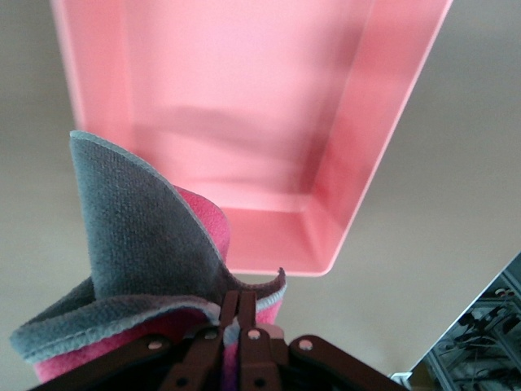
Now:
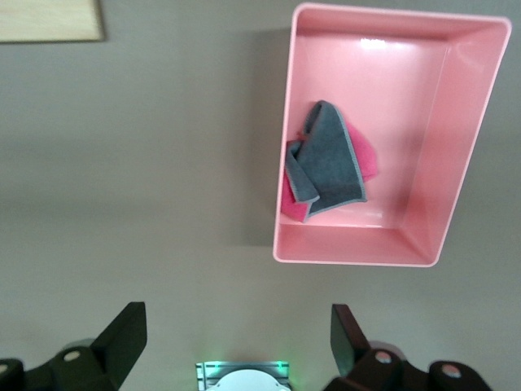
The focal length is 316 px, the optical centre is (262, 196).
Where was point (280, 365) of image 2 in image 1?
hidden
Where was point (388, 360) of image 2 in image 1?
on the gripper
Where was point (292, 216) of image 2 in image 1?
hidden
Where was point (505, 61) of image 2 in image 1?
out of view
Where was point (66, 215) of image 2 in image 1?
out of view
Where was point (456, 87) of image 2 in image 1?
[386, 32]
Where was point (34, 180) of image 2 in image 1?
out of view
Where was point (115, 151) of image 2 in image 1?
out of view
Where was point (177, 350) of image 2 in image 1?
hidden
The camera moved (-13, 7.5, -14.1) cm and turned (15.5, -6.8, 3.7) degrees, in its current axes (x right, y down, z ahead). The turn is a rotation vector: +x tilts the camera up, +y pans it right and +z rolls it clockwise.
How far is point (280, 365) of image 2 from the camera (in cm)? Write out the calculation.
Same point in image 1: hidden, so can't triangulate
Depth ≈ 66.0 cm
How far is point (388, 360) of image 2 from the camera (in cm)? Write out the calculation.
Same point in image 1: it moves with the camera, so can't triangulate
Depth ≈ 10.2 cm
